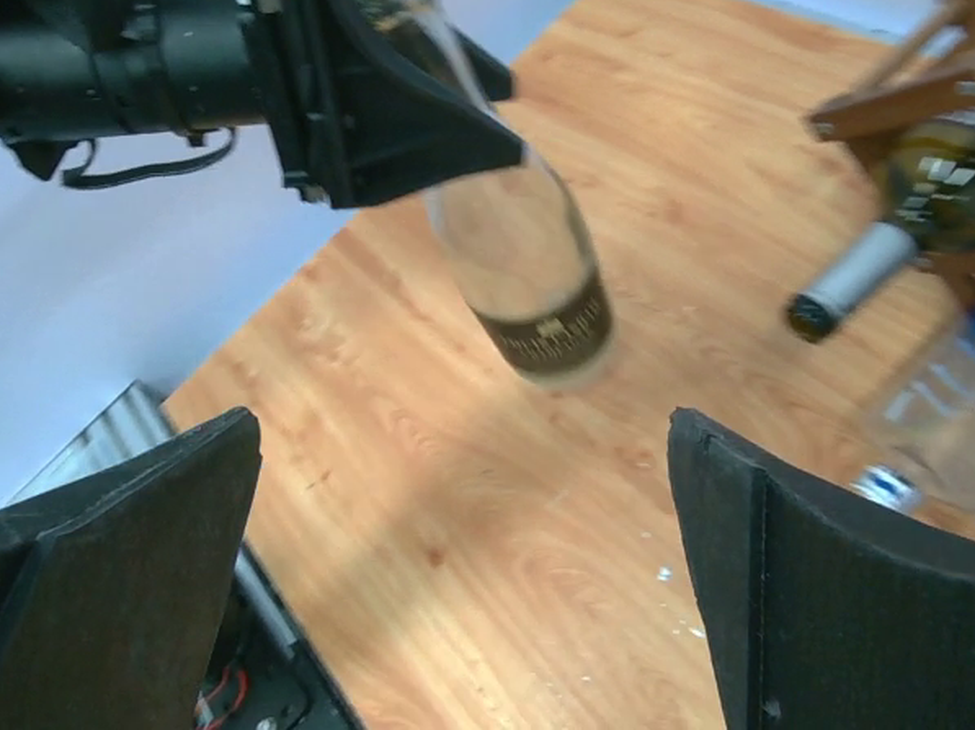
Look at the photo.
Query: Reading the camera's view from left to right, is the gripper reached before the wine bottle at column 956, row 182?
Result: yes
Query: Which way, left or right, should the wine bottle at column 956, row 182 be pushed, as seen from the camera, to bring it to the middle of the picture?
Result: left
